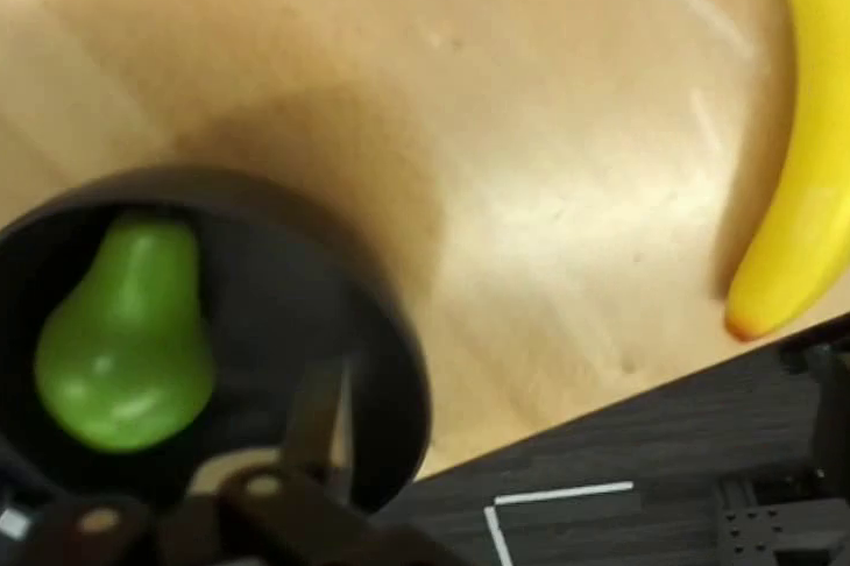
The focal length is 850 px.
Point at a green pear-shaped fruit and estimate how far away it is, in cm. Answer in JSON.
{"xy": [125, 372], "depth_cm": 31.0}
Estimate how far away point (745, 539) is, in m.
1.563
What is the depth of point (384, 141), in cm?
30.7
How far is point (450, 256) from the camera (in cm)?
33.7
